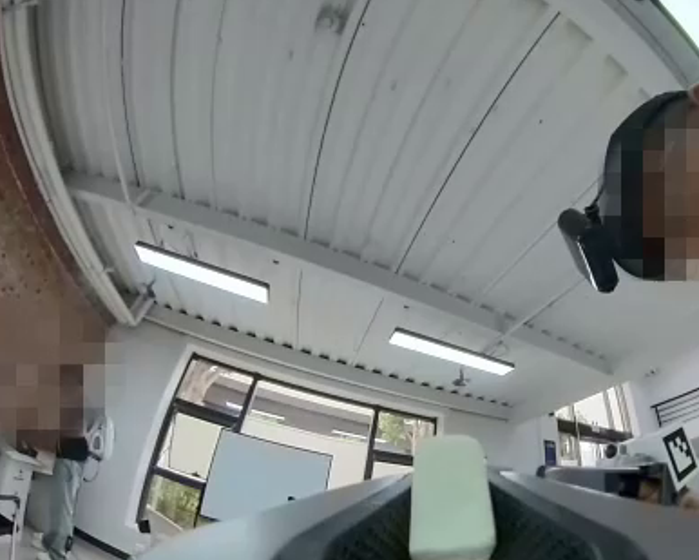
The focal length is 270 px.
point 201,437 or point 623,336 farther away: point 201,437
range to point 325,352: 3.44 meters
lens-to-point 625,305 distance: 1.57 meters
